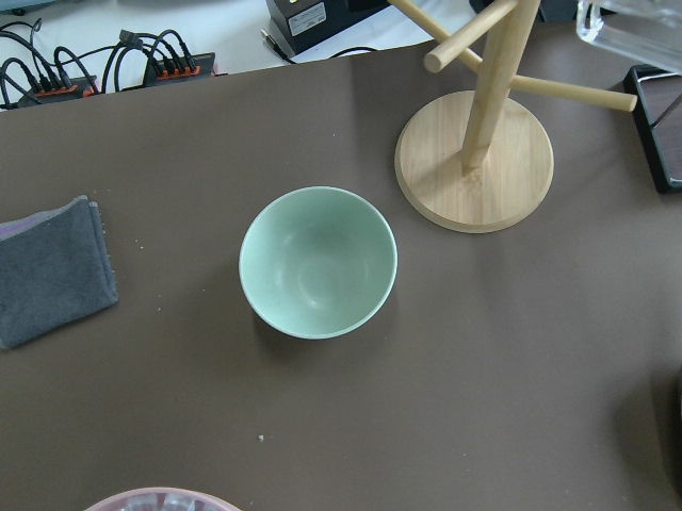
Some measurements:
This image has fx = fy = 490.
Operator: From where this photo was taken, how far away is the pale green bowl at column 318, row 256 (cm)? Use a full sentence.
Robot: The pale green bowl at column 318, row 256 has a depth from the camera of 46.2 centimetres.
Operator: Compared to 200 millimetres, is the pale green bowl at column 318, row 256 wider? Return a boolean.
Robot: false
